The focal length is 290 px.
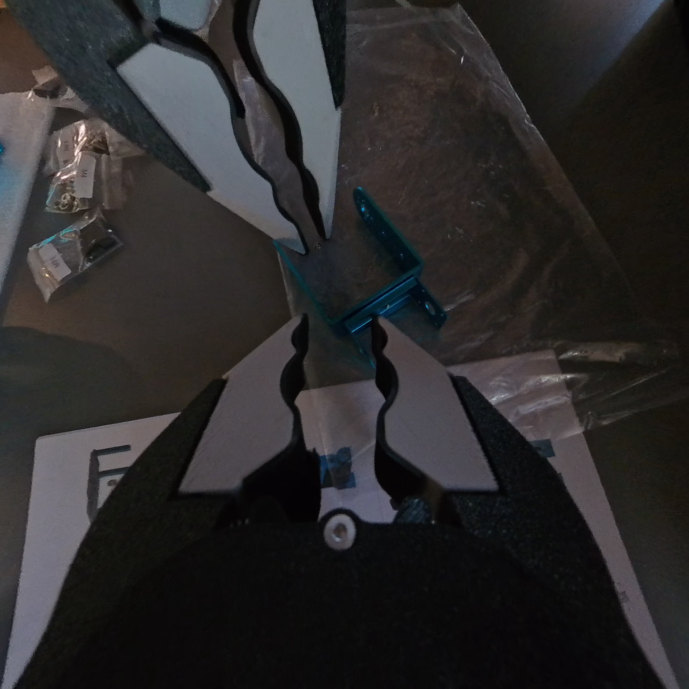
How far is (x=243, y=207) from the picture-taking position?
12.9cm

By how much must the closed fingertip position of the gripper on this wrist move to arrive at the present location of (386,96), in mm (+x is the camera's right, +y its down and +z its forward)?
(29, -157, 47)

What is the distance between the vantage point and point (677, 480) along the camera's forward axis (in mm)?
127

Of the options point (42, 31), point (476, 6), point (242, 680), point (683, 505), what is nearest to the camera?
point (242, 680)

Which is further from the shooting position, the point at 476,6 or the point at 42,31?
the point at 476,6

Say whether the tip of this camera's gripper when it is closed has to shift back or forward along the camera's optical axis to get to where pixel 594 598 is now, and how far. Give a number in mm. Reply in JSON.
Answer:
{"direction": "back", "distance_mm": 106}

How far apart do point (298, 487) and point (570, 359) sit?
0.493ft

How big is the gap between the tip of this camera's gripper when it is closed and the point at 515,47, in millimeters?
226

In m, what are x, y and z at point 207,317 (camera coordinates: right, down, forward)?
(-0.082, -0.016, 0.173)

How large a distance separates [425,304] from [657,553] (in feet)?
0.47

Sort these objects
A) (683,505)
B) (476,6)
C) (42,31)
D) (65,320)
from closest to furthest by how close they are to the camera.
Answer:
(42,31) < (683,505) < (65,320) < (476,6)

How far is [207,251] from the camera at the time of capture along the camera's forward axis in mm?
185

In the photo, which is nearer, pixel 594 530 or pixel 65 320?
pixel 594 530

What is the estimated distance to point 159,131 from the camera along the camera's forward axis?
98mm

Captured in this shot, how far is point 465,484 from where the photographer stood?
0.06 meters

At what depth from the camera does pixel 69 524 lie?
0.15 metres

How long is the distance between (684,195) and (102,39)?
10.46 inches

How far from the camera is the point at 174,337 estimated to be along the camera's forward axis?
0.17m

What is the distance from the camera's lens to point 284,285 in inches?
6.81

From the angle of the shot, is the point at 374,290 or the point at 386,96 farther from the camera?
the point at 386,96

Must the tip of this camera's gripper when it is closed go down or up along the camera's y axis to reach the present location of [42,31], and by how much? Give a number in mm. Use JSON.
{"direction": "up", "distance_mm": 66}

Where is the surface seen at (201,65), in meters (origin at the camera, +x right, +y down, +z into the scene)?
(-0.045, -0.088, 0.091)

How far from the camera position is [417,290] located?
0.15 meters

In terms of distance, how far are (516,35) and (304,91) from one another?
0.20m

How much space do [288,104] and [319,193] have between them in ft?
0.12

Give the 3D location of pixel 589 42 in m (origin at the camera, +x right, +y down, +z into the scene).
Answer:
(0.162, -0.200, 0.191)

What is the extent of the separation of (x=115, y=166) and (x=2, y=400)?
0.556ft
